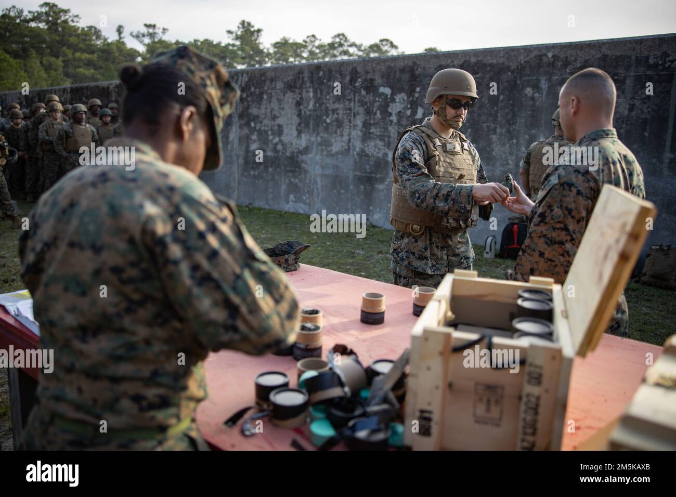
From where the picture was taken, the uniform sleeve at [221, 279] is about 1.21 meters away.
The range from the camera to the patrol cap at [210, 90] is 1.42 meters.
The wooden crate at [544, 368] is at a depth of 1.27 meters.
